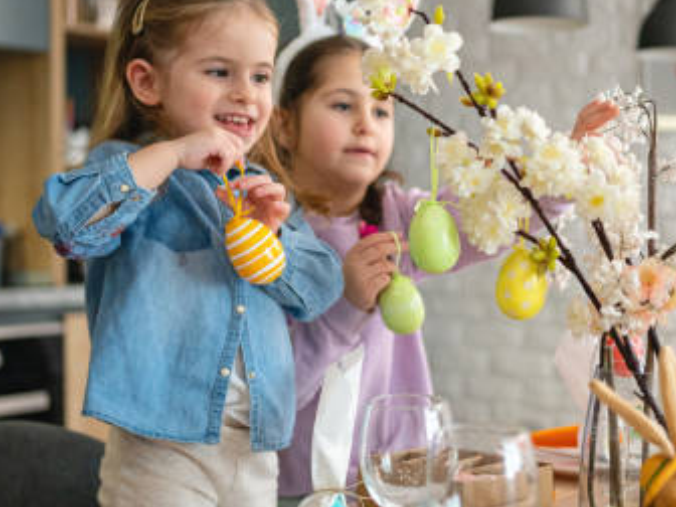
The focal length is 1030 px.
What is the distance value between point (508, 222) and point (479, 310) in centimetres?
327

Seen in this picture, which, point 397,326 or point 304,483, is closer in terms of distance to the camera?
point 397,326

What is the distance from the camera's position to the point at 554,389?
3.83 meters

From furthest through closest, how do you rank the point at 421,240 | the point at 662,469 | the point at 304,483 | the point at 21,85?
the point at 21,85, the point at 304,483, the point at 421,240, the point at 662,469

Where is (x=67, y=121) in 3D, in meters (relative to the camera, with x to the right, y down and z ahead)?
(-0.88, -0.44, 3.48)

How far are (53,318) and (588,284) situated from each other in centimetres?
255

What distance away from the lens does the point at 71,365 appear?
3.17 metres

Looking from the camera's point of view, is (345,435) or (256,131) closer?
(345,435)

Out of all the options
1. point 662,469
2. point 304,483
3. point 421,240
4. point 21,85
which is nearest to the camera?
point 662,469

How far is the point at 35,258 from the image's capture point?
133 inches

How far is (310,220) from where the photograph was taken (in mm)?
1803

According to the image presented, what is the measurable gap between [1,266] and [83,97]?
2.35ft

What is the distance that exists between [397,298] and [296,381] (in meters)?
0.41

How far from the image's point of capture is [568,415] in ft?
12.5

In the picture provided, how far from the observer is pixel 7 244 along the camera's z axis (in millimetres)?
3463

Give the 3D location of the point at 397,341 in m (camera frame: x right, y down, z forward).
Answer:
(0.11, 0.16, 1.89)

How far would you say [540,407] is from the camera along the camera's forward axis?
3872 mm

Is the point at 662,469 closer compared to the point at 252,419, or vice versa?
the point at 662,469

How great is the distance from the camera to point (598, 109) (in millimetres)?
962

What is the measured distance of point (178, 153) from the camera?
129cm

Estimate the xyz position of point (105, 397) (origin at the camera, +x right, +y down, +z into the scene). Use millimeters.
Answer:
(-278, 173, 1280)

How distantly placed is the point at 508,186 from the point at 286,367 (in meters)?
0.66

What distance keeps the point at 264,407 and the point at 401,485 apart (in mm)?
566
